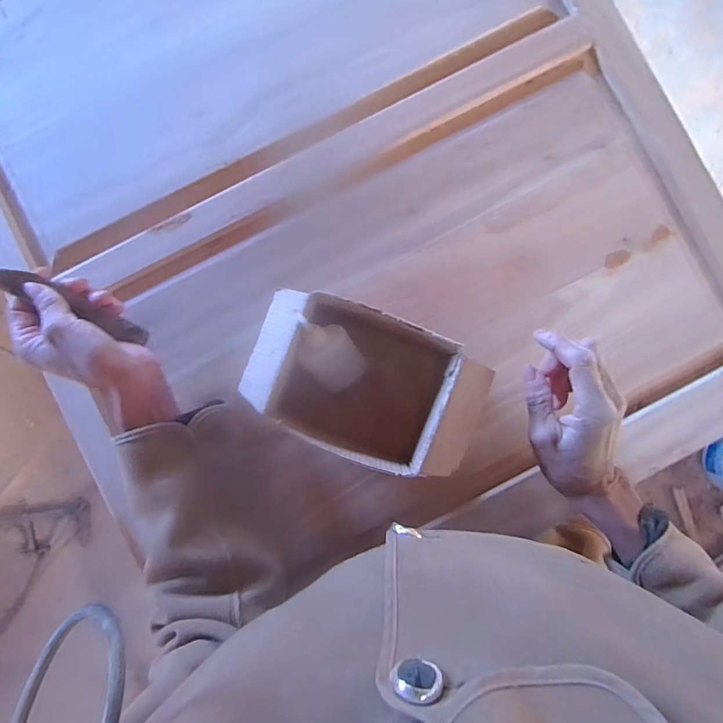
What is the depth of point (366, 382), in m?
0.330
